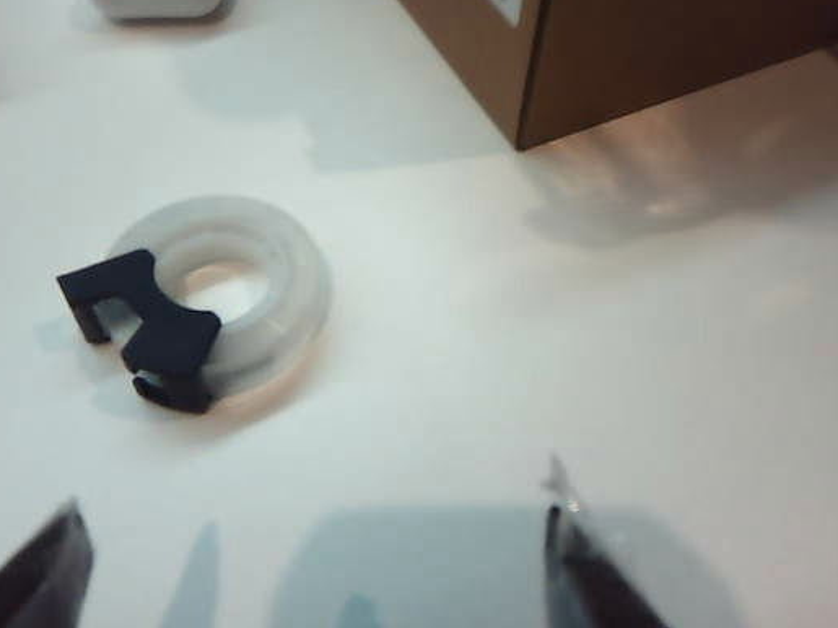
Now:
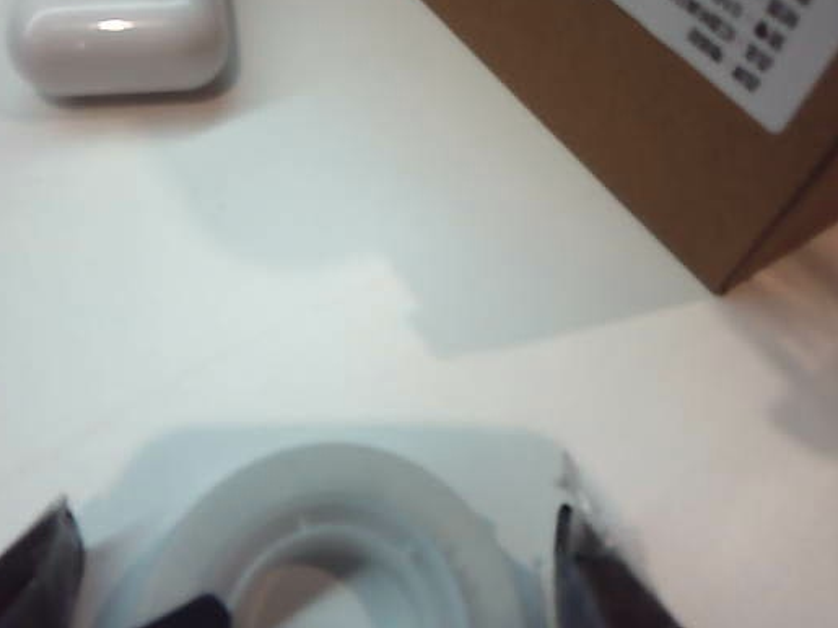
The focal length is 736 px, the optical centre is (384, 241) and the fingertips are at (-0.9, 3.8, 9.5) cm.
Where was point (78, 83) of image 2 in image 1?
[124, 9]
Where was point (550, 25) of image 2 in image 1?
out of view
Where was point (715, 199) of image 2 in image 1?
[503, 78]
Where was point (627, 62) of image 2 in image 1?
out of view
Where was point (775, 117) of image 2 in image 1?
[514, 16]
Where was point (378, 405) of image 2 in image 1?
[273, 190]
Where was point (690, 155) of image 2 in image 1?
[490, 50]
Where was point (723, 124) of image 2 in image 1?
[497, 25]
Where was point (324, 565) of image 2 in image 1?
[230, 266]
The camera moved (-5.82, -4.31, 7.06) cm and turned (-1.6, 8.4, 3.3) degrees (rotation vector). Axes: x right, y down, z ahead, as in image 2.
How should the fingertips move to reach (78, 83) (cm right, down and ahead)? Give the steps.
Match in image 1: (124, 9)
Lens distortion: small
Without the rotation = (124, 9) rotated by (1.6, -8.4, -3.3) degrees = (-23, -11)
Parallax in x = -23 - 78 = -101 px
Pixels from centre = -23 - 384 = -407 px
Depth = (focal length × move right - pixels from centre × move ahead) / parallax = (736 × (-5.82) - (-407) × 7.06) / (-101) = (-4283.52 - (-2873.42)) / (-101) = -1410.1 / (-101) = 14.0 cm
Right of the camera = (x - centre x) × depth / focal length = (78 - 384) × 14.0 / 736 = -5.8 cm
Down from the camera = (y - centre y) × depth / focal length = (83 - 241) × 14.0 / 736 = -3.0 cm
From the fingertips = (right, down, depth) - fingertips = (-5.8, -3.0, 14.0) - (-0.9, 3.8, 9.5) = (-4.9, -6.8, 4.5) cm
If I closed now, would that point be between the fingertips? no
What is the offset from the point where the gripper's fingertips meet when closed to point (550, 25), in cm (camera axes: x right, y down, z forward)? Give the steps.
Match in image 1: out of view, so can't triangulate
Depth ≈ 14.8 cm
Right of the camera = (x - centre x) × depth / focal length = (550 - 384) × 14.8 / 736 = 3.3 cm
Down from the camera = (y - centre y) × depth / focal length = (25 - 241) × 14.8 / 736 = -4.3 cm
From the fingertips = (right, down, depth) - fingertips = (3.3, -4.3, 14.8) - (-0.9, 3.8, 9.5) = (4.2, -8.1, 5.3) cm
If I closed now, would that point be between the fingertips? no
